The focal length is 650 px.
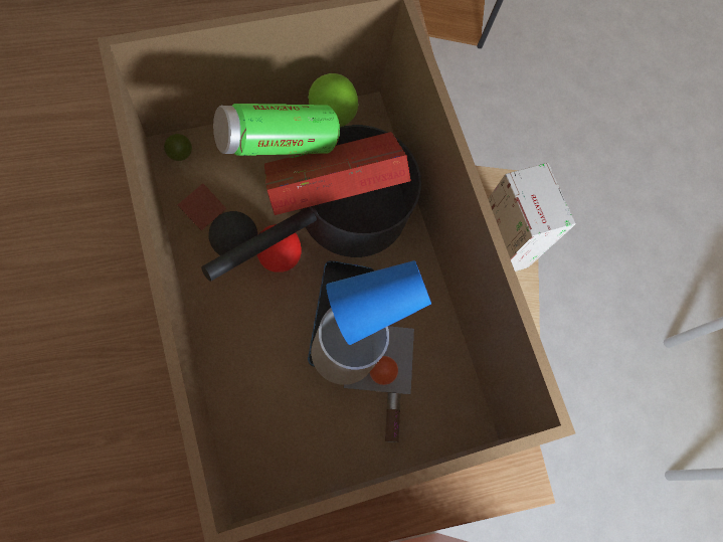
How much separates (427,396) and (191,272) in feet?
1.249

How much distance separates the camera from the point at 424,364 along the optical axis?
36.65 inches

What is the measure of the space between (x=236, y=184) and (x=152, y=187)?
0.464 feet

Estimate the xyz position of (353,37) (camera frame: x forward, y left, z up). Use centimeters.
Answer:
(91.4, 1.1, 32.5)

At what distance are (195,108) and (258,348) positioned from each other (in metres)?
0.365

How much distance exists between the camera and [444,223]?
2.994 ft

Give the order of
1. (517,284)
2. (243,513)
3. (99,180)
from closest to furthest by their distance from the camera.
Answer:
(517,284) → (243,513) → (99,180)

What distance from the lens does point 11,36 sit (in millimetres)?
1027

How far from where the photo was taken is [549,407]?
28.45 inches

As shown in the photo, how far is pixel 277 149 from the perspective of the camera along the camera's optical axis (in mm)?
809

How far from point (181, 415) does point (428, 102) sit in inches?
19.65

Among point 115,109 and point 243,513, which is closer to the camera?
point 115,109

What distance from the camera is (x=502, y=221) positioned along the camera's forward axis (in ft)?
2.933

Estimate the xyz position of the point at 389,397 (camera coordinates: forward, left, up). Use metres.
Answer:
(0.895, -0.039, -0.174)

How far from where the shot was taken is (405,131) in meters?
0.984

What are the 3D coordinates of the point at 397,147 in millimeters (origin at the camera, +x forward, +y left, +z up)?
(839, -47, 159)

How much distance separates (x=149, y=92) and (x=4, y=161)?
256 mm

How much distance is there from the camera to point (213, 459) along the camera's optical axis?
78.7 centimetres

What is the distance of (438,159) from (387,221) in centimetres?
15.2

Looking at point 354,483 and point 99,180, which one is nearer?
point 354,483

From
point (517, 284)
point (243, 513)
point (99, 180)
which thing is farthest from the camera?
point (99, 180)

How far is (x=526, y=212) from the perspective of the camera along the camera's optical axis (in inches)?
32.73
